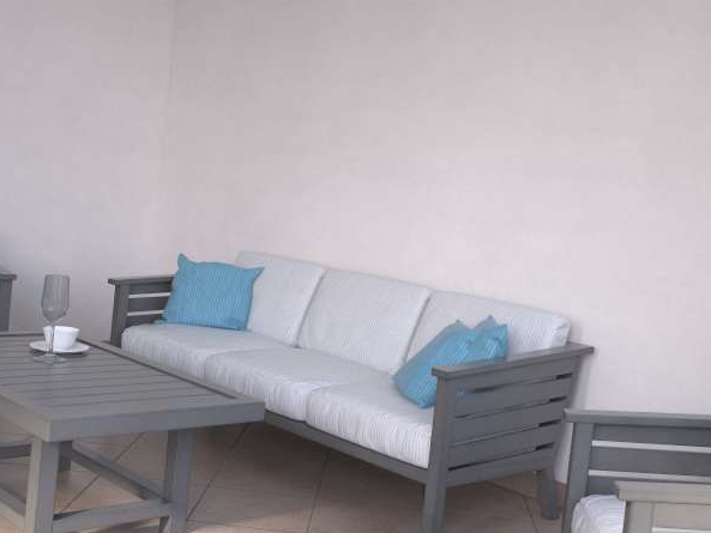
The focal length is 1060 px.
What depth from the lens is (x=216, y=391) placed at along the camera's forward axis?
3.37 metres

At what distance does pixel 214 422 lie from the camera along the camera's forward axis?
316cm

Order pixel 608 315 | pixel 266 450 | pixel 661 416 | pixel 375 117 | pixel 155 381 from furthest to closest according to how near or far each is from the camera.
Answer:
1. pixel 375 117
2. pixel 266 450
3. pixel 608 315
4. pixel 155 381
5. pixel 661 416

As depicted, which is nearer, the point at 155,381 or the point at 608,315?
the point at 155,381

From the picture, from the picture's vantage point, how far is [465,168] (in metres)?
4.50

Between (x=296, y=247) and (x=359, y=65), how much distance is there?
3.16 ft

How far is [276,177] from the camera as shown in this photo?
5.45 meters

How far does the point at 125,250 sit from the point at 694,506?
447cm

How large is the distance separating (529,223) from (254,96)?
1.96 meters

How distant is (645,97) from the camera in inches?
152

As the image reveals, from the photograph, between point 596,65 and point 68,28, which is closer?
point 596,65

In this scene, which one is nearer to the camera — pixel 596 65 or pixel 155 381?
pixel 155 381

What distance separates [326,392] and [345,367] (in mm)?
412

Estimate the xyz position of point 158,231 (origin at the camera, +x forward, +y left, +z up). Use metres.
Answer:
(6.24, 1.15, 0.20)

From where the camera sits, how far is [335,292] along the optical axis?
15.5ft

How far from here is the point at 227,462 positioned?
4.28m

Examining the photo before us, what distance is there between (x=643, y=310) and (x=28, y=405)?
2.16m

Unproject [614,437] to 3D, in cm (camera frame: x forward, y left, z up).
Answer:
(299, -73, -48)

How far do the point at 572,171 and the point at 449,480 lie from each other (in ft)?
4.35

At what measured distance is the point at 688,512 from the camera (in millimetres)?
2235

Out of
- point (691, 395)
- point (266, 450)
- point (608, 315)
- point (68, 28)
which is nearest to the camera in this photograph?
point (691, 395)

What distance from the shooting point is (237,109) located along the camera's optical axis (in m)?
5.70

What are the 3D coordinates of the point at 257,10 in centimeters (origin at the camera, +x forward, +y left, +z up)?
(560, 52, 136)
